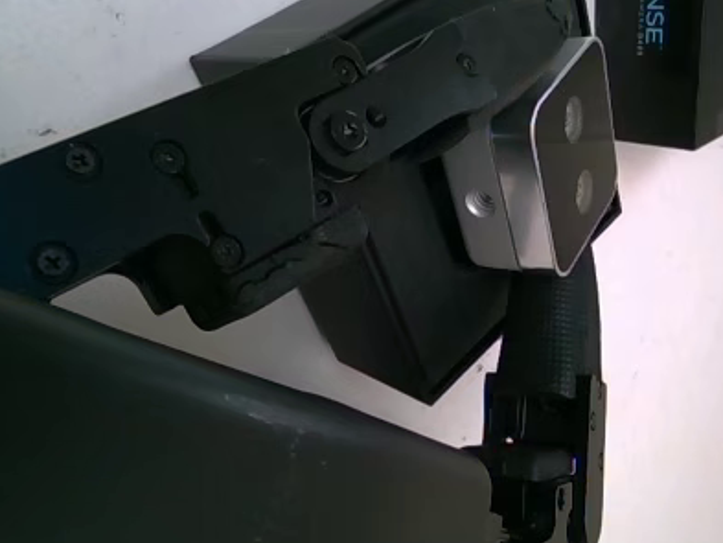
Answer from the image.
farther one between the spot at pixel (648,54) and the spot at pixel (692,457):
the spot at pixel (692,457)
true distance the spot at pixel (186,52) to the spot at pixel (221,28):
9 mm
the spot at pixel (685,359) vs the spot at pixel (186,52) nearer:
the spot at pixel (186,52)
true distance the spot at pixel (648,54) to the spot at pixel (225,289):
193 mm
camera-to-spot at pixel (521,216) distance:
133 mm
camera-nearest of the spot at pixel (225,289) and the spot at pixel (221,28):
the spot at pixel (225,289)
est. distance the spot at pixel (692,457) to the spot at pixel (685,359):
79 mm
